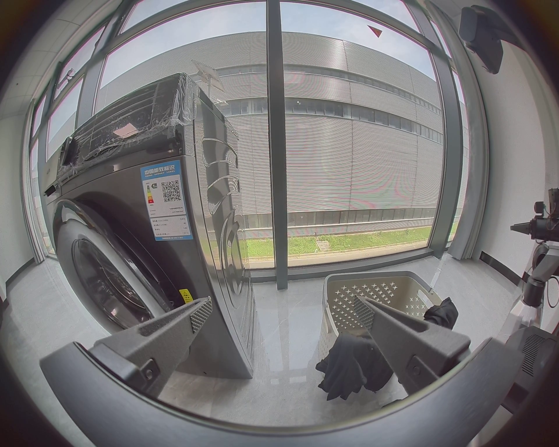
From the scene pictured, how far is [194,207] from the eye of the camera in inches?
7.46

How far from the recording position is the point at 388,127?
742mm

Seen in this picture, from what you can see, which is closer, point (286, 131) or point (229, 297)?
point (229, 297)

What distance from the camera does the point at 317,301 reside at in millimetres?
785

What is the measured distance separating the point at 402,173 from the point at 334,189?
1.844 feet

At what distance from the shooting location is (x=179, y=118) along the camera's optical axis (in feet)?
0.460

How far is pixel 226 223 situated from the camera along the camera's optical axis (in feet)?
1.101

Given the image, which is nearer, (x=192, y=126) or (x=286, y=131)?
(x=192, y=126)

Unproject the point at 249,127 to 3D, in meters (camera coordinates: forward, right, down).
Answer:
(0.713, -0.155, -0.505)

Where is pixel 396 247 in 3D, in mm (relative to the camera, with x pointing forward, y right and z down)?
(1068, 990, 206)

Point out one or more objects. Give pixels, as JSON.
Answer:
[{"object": "round door", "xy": [104, 279]}]

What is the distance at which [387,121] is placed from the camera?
28.66 inches

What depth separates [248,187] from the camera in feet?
2.691

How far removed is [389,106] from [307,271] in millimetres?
1251

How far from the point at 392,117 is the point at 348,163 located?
489 millimetres

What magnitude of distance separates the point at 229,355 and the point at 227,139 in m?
0.580

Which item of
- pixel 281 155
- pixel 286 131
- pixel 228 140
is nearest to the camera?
pixel 228 140

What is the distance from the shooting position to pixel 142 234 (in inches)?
7.28
